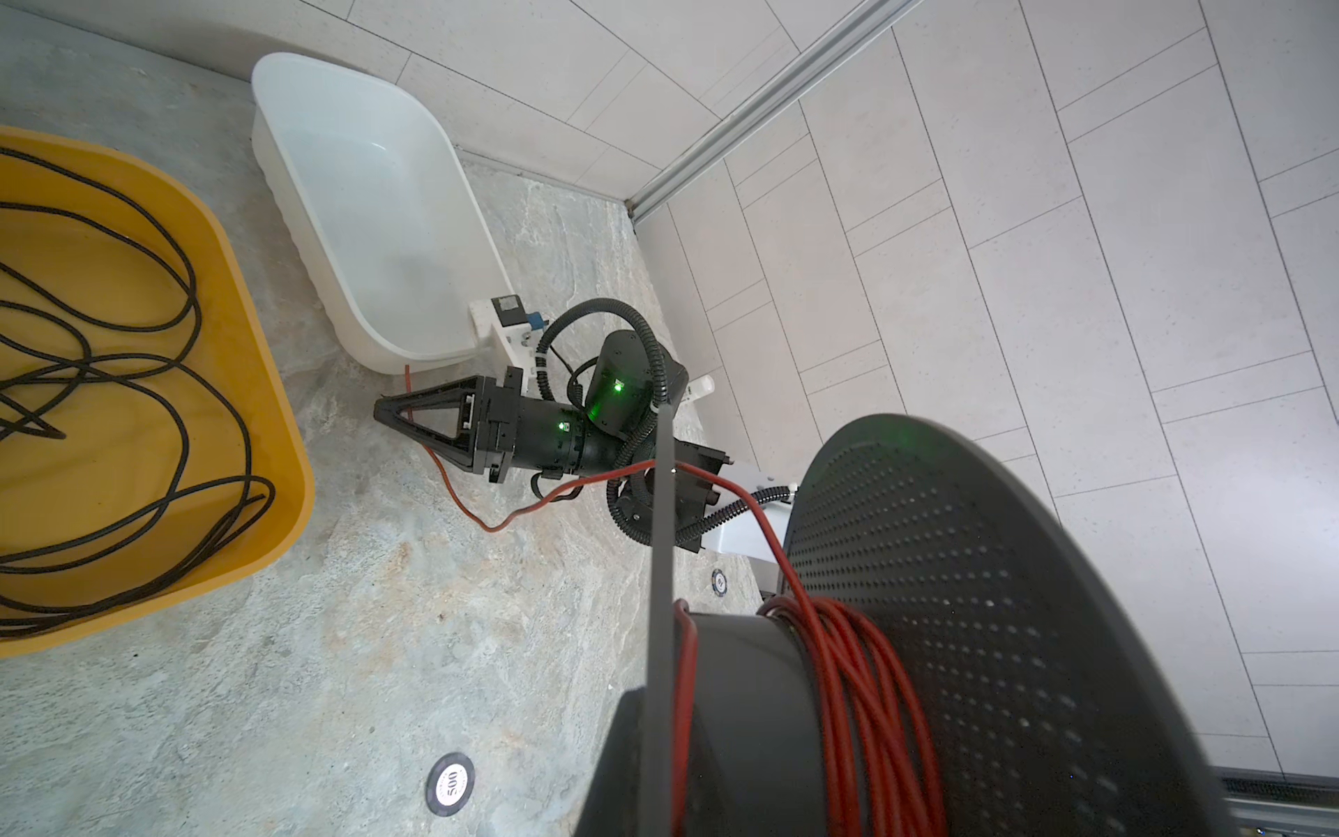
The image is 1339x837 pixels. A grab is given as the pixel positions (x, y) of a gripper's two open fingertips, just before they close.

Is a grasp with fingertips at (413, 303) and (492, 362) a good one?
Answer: No

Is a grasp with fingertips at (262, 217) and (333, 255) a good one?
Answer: No

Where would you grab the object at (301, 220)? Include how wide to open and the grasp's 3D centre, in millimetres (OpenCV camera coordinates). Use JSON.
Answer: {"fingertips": [[264, 239], [330, 234]], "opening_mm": 48, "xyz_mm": [-270, -153, 364]}

